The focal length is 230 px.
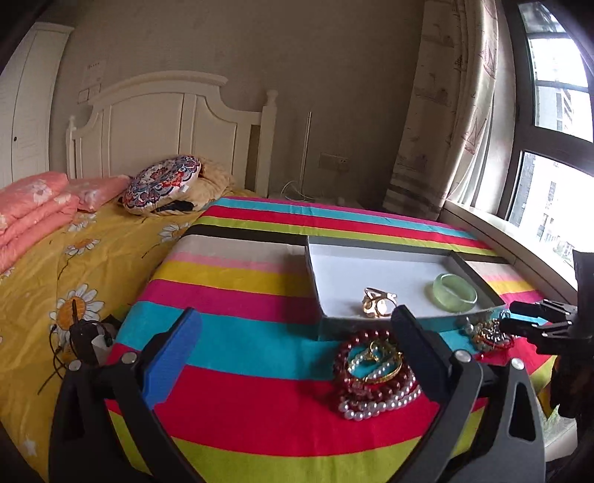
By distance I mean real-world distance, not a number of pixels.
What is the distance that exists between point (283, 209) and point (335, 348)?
1.287 feet

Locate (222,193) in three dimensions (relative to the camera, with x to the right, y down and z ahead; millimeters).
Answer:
(-356, -246, 1048)

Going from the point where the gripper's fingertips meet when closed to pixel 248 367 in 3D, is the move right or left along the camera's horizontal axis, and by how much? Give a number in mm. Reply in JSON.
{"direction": "left", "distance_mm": 40}

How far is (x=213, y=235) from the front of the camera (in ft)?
1.227

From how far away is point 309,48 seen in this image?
90.2 centimetres

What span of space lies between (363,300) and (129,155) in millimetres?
1462

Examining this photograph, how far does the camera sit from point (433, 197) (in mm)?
791

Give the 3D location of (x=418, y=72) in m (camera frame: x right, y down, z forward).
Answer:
(0.625, -0.882, 0.796)

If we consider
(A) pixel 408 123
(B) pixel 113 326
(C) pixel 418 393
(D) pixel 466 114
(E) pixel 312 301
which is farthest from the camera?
(A) pixel 408 123

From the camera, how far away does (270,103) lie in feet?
3.252

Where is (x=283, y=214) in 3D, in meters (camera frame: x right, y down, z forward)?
(-0.028, -0.068, 0.511)

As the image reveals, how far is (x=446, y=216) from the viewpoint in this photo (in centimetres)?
78.6

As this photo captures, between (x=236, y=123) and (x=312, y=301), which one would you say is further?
(x=236, y=123)

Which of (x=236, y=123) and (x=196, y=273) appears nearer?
(x=196, y=273)

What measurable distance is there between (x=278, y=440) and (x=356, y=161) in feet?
4.238

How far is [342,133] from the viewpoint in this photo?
112.8 centimetres

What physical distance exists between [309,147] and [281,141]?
152 millimetres

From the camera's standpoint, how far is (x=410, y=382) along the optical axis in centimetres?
15.8

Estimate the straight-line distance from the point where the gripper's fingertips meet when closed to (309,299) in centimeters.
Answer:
13.5

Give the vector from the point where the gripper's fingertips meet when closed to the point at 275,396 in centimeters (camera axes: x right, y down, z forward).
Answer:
(-1.6, 8.2, 1.8)

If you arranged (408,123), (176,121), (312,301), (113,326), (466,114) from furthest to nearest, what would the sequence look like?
1. (176,121)
2. (408,123)
3. (466,114)
4. (113,326)
5. (312,301)

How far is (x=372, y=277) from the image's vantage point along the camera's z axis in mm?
314

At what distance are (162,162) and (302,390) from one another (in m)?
1.074

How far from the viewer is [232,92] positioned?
98.7 centimetres

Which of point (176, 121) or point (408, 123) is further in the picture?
point (176, 121)

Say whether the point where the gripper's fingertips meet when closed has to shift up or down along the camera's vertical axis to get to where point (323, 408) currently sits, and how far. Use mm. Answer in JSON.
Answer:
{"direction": "down", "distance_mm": 90}

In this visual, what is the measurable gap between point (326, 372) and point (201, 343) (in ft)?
0.376
